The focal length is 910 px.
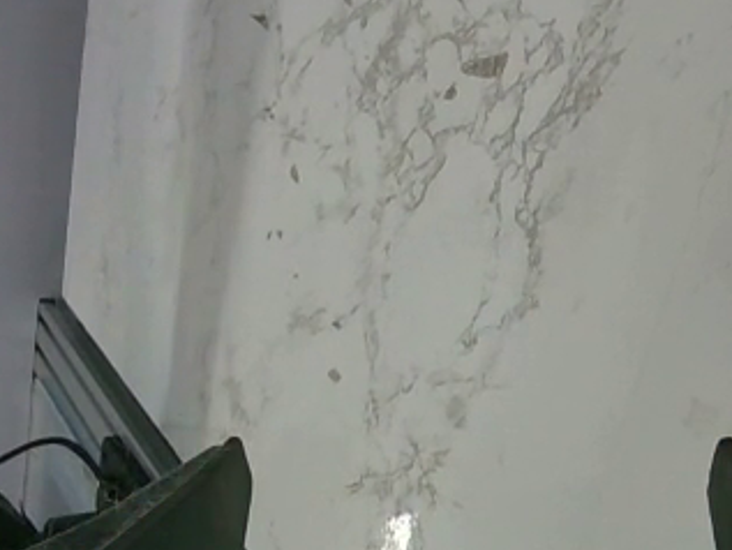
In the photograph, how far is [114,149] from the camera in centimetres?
68.5

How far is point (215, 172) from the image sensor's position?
54.4cm

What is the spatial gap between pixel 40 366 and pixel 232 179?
1.373ft

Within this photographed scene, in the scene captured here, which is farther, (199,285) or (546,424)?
(199,285)

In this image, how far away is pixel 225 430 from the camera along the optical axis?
1.770 ft

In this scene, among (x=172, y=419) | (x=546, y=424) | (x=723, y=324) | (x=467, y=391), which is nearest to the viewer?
(x=723, y=324)

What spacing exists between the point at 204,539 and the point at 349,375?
29.8cm

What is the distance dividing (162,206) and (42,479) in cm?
37.6

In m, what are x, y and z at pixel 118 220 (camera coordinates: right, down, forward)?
(-0.176, -0.038, 0.684)

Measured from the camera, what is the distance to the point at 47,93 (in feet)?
2.589

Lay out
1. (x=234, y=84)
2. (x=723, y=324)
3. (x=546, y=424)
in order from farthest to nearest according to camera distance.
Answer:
1. (x=234, y=84)
2. (x=546, y=424)
3. (x=723, y=324)

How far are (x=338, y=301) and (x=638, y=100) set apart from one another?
19.3cm

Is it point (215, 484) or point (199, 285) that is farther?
point (199, 285)

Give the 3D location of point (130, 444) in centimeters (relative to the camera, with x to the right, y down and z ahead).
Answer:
(-16.6, 12.2, 66.2)

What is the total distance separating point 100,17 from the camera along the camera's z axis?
0.706 metres

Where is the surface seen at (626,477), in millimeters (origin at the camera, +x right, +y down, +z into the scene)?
(85, 66, 285)

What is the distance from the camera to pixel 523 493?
32.6 cm

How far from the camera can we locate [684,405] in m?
0.266

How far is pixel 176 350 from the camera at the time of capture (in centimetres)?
60.0

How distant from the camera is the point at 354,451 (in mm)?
423

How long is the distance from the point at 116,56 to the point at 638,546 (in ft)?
1.758

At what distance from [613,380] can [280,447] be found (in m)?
0.239

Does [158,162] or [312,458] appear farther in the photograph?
[158,162]
